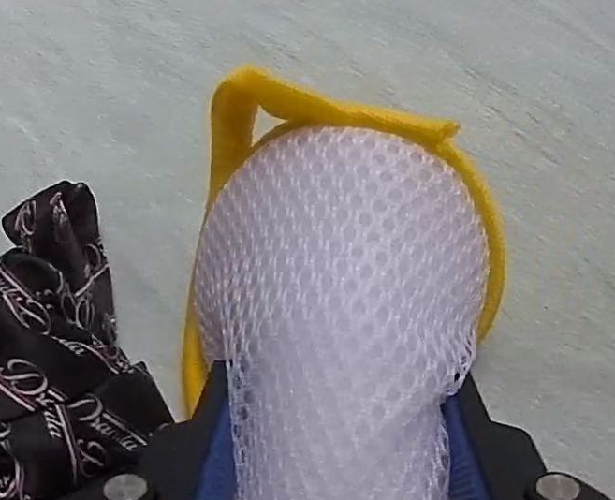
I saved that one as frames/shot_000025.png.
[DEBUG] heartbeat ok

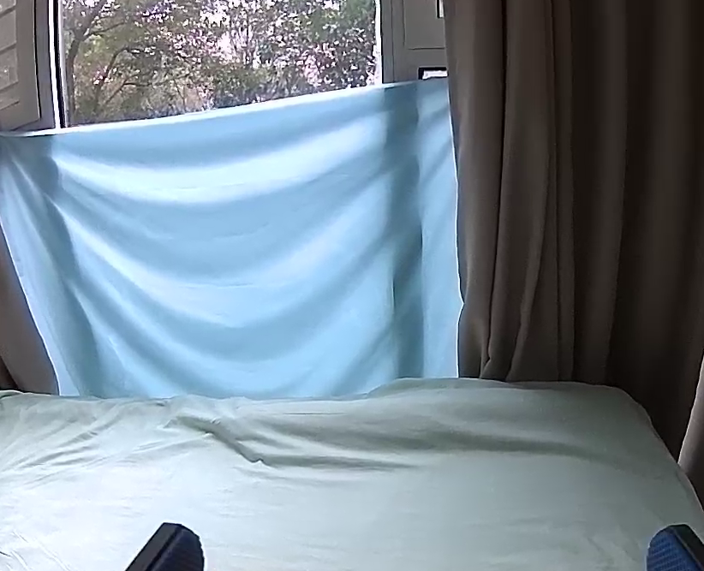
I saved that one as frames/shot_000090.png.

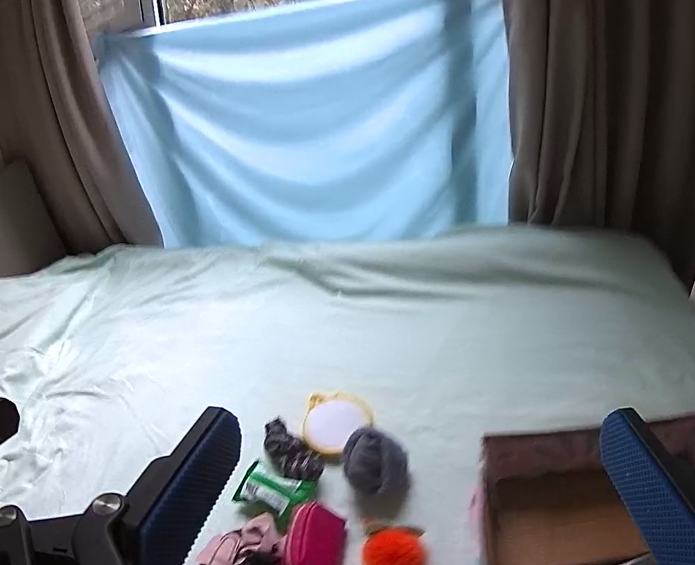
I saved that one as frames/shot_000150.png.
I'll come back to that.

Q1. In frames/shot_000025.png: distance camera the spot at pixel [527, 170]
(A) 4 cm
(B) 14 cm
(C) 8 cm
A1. (B) 14 cm

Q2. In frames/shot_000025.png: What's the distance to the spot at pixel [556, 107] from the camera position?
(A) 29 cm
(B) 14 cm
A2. (B) 14 cm

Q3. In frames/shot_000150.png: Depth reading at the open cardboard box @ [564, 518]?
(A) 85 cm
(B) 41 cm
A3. (B) 41 cm

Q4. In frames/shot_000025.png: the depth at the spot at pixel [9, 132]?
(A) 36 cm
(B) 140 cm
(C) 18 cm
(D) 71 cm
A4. (C) 18 cm

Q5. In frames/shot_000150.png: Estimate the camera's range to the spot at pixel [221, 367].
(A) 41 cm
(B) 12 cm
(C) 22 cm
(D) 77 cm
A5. (D) 77 cm

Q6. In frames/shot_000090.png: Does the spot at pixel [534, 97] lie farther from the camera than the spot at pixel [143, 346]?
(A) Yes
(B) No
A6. (B) No

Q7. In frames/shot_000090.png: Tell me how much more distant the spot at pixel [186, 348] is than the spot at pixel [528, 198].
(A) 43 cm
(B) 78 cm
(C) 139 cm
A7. (A) 43 cm

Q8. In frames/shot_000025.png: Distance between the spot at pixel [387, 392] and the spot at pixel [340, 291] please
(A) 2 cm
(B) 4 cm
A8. (A) 2 cm

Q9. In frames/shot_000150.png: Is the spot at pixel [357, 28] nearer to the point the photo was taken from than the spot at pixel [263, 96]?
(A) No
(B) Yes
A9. (B) Yes

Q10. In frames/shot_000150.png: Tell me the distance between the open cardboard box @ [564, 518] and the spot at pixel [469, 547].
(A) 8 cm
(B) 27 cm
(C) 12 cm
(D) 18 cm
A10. (C) 12 cm

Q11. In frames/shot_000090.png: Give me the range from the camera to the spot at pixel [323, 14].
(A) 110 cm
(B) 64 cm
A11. (A) 110 cm

